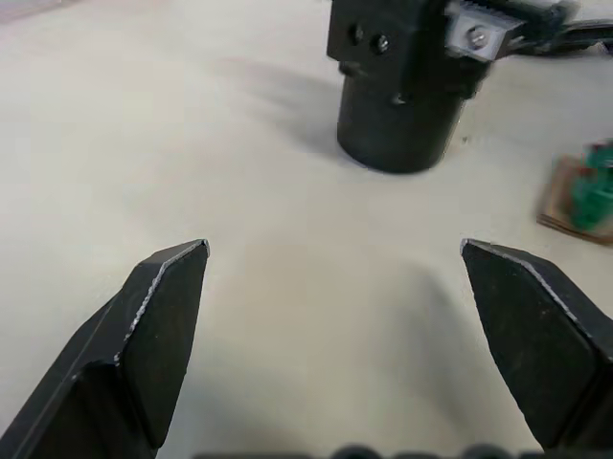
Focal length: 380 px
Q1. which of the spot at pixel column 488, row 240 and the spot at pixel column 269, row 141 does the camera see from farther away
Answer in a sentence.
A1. When the spot at pixel column 488, row 240 and the spot at pixel column 269, row 141 are compared by camera distance, the farther is the spot at pixel column 269, row 141.

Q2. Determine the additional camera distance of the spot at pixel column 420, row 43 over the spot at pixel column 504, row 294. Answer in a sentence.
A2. Compared with the spot at pixel column 504, row 294, the spot at pixel column 420, row 43 is farther from the lens by 2.7 cm.

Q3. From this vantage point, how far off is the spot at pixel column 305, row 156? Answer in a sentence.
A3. Relative to the camera, the spot at pixel column 305, row 156 sits at a depth of 15.9 cm.

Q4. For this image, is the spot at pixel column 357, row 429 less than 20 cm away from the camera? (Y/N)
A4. Y.

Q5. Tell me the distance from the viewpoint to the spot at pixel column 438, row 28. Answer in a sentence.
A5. In camera coordinates, the spot at pixel column 438, row 28 has a depth of 10.7 cm.

